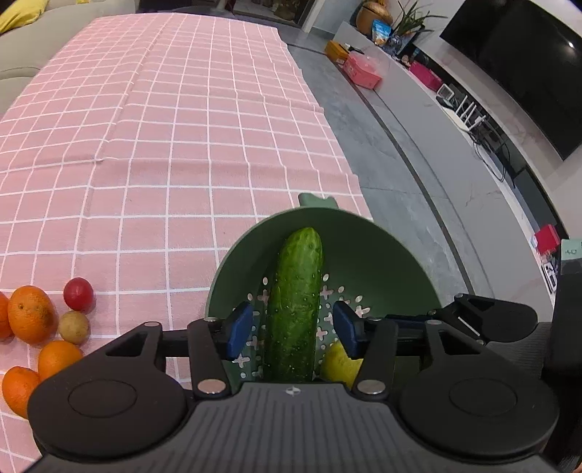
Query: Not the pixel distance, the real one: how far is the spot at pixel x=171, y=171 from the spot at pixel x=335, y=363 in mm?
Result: 249
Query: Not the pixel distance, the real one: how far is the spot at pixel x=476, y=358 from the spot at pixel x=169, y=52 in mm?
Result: 618
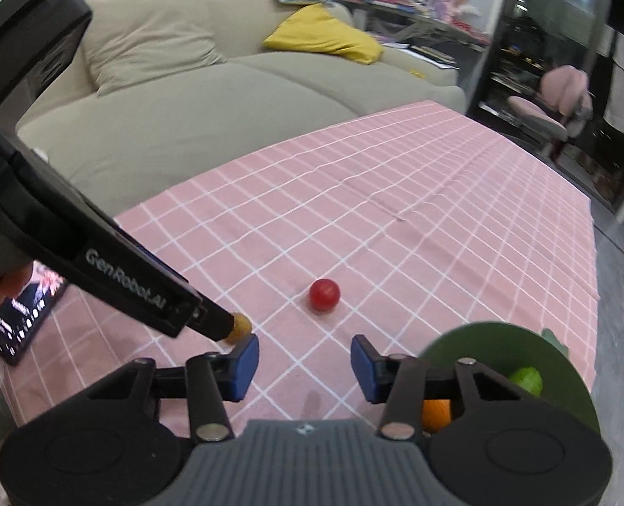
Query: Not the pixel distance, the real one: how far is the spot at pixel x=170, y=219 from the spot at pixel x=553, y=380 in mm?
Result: 409
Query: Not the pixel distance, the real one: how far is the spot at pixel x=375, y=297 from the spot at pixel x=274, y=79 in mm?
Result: 711
